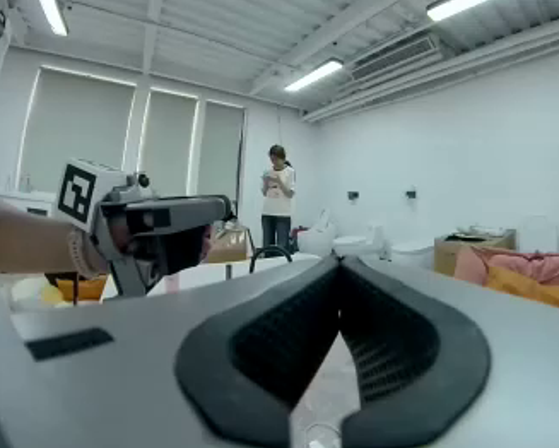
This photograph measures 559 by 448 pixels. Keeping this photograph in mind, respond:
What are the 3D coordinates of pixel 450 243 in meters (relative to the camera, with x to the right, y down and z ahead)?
(1.435, 0.256, 1.983)

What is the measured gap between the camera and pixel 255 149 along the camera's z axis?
452.3cm

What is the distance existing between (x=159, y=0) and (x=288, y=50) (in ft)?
5.35

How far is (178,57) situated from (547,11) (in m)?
4.72

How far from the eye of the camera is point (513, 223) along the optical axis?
2.07 m

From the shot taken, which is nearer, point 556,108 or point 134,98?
point 556,108

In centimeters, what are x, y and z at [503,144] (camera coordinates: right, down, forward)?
(236.5, -69.1, 201.1)

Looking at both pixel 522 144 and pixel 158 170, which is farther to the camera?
pixel 158 170

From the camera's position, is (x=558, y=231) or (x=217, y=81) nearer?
(x=558, y=231)

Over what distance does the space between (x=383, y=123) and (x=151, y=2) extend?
340.4 cm

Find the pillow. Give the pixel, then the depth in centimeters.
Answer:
[547,294], 61.6 centimeters

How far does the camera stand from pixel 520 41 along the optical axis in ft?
4.23

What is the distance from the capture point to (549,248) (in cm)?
161.6

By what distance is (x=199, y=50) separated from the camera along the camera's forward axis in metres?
3.01

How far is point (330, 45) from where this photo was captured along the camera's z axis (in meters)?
2.53

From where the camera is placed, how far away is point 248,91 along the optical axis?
4.00m

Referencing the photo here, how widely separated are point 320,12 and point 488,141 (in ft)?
7.72

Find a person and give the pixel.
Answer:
(274,197)

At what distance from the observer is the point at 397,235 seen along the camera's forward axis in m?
3.49
